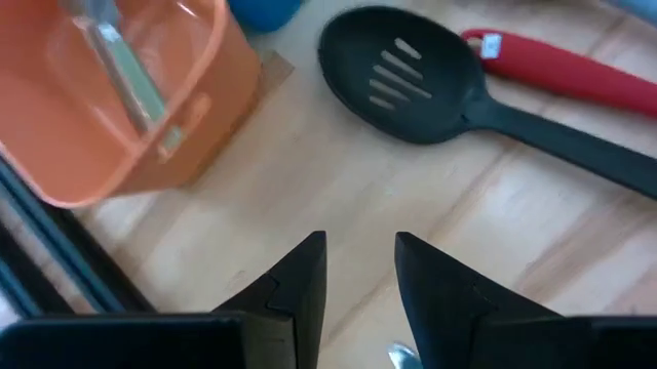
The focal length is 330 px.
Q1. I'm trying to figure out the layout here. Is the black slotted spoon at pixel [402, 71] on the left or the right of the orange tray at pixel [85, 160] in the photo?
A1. right

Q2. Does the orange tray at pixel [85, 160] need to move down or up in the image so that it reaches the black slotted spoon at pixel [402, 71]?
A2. up

